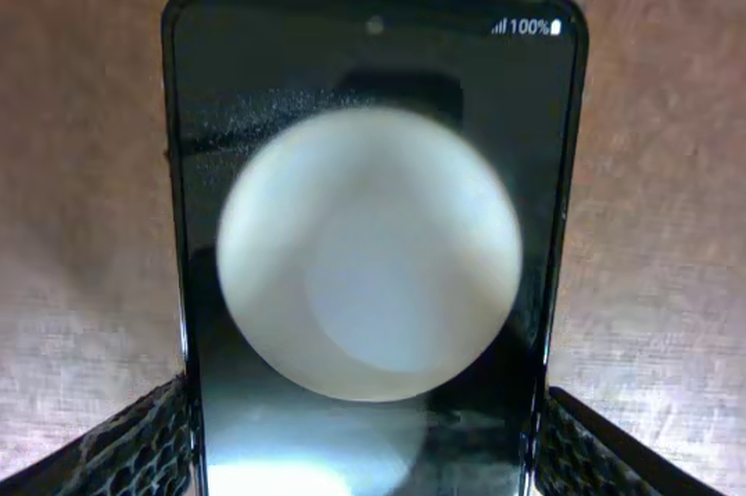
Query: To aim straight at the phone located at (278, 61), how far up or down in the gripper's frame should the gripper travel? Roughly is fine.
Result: Up by 7 centimetres.
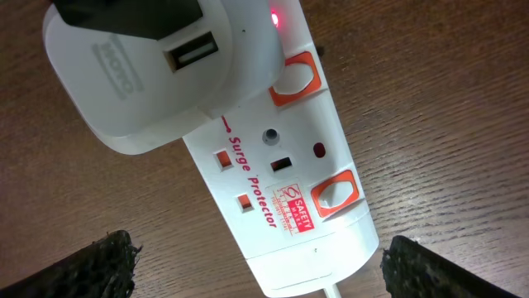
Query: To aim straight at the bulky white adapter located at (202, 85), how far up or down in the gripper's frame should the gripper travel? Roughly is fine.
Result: Up by 6 centimetres.
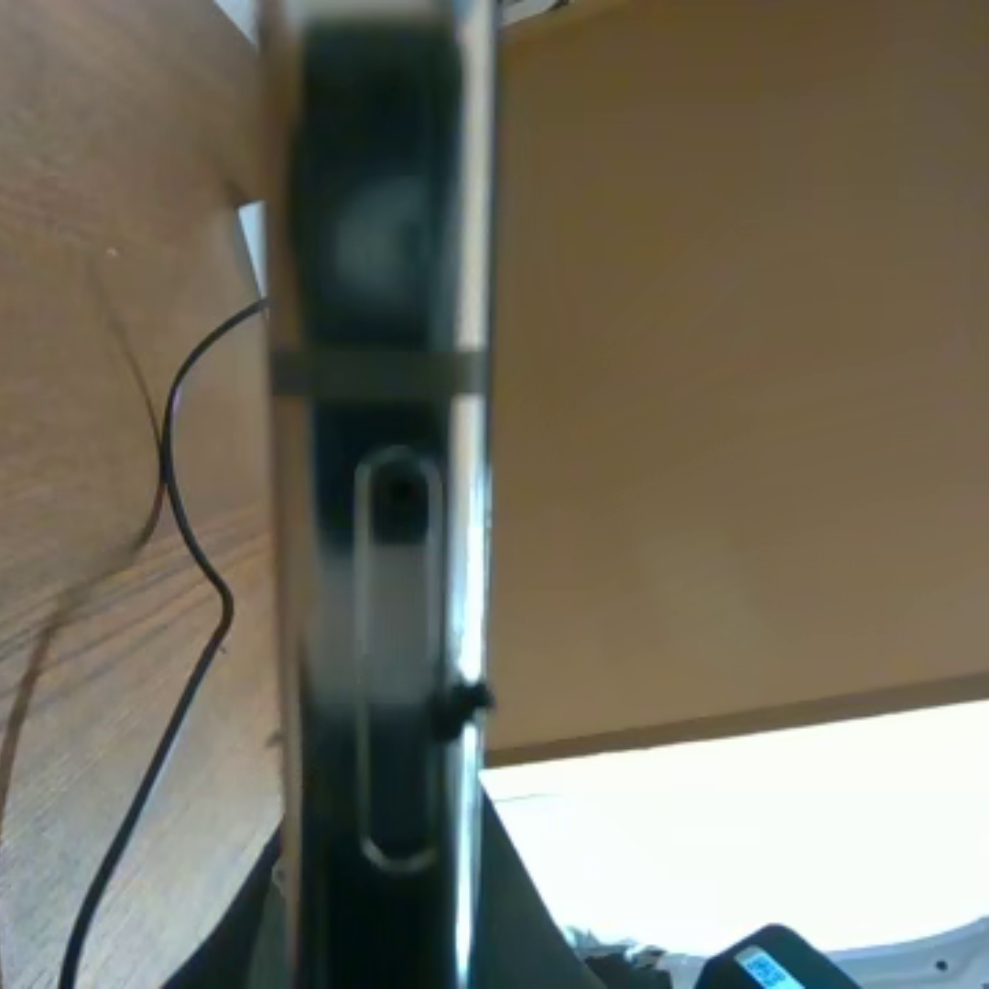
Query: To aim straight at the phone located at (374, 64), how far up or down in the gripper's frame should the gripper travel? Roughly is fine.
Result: Up by 7 centimetres.
